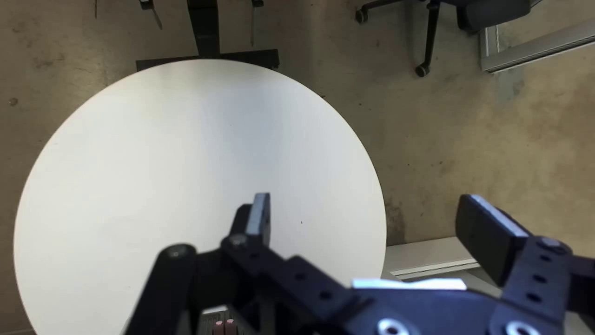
Which sits closer to the camera, the round white table at (200, 163) or point (256, 46), in this frame? Tell me briefly.
Answer: The round white table at (200, 163) is the nearer one.
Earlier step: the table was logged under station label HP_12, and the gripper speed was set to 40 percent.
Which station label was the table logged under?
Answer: HP_12
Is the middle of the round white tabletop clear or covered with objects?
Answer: Clear
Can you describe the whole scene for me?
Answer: The camera looks down on a round white surface standing over a worn brownish concrete floor. Dark gripper parts with visible bolts reach in from the bottom and right edges. Part of a black chair on casters and some pale metal framing can be seen around the table.
What distance separates the round white table at (200, 163) from the point at (433, 37), in feet? Tell me briefly.
Answer: approx 4.2 feet
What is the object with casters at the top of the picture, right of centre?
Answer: A wheeled chair
What is the distance between the camera and the point at (433, 37), in feet? Tell me briefly.
Answer: Approximately 5.2 feet.
What's the distance from my viewpoint to point (488, 253), in feet? Tell me briefly.
Answer: The depth is 0.4 feet.
